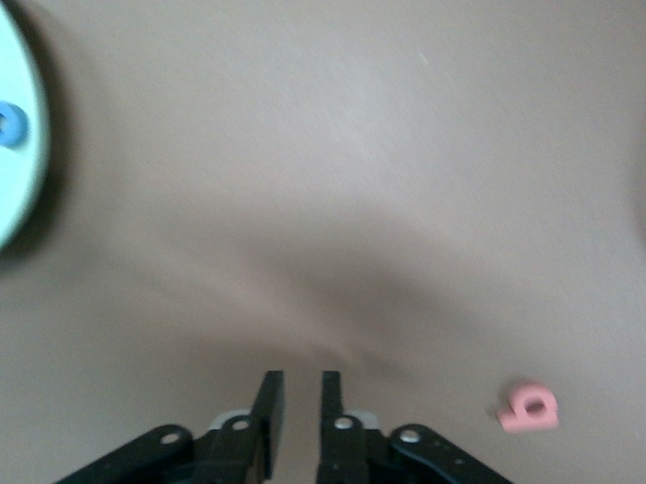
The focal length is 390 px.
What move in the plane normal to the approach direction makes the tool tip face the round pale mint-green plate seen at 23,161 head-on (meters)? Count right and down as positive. -0.165, -0.106
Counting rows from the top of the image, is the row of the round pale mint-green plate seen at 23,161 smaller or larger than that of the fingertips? smaller
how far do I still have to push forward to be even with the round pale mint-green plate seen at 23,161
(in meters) 0.069
